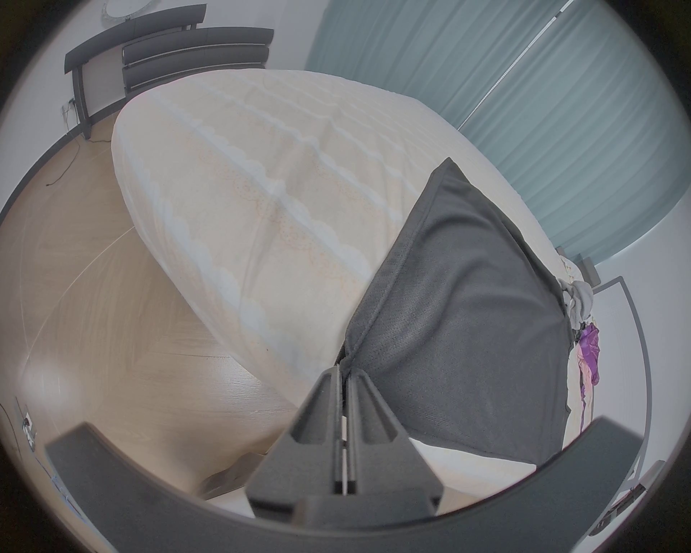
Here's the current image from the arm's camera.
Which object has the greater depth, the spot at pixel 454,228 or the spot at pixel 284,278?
spot at pixel 454,228
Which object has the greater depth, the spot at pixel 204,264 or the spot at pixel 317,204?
spot at pixel 317,204
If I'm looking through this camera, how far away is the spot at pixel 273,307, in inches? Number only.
4
